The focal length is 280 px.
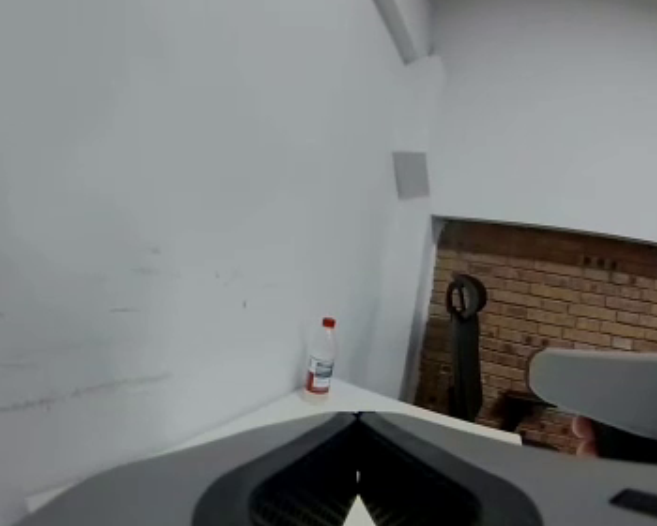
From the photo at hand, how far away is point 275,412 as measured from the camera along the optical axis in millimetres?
638

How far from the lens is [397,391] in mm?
1235

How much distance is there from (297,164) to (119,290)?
478 millimetres

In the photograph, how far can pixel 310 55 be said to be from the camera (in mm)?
646

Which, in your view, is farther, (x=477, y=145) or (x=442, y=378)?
(x=442, y=378)

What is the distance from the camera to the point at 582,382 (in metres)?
0.082

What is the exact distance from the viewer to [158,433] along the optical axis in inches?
16.73

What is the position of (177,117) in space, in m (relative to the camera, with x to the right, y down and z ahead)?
(-0.249, -0.235, 0.408)

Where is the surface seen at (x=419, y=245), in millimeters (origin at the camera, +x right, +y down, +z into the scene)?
(423, -84, 1268)

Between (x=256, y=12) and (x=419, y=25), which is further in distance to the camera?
(x=419, y=25)

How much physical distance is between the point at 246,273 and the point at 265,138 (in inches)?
11.51

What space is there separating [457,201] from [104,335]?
1320 mm

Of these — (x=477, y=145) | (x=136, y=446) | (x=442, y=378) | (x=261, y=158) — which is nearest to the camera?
(x=136, y=446)

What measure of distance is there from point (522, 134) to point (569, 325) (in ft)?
3.095

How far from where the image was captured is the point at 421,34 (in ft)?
3.830

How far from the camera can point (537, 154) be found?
40.70 inches

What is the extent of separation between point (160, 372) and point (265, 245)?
33.3 centimetres

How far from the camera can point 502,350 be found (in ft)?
3.948

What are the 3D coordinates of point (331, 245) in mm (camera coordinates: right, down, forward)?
(8, -55, 870)

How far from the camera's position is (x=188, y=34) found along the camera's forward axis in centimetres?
38.0

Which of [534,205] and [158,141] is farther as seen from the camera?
[534,205]

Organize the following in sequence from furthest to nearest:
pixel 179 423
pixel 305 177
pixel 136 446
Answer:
pixel 305 177, pixel 179 423, pixel 136 446

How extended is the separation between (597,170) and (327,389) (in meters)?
1.413
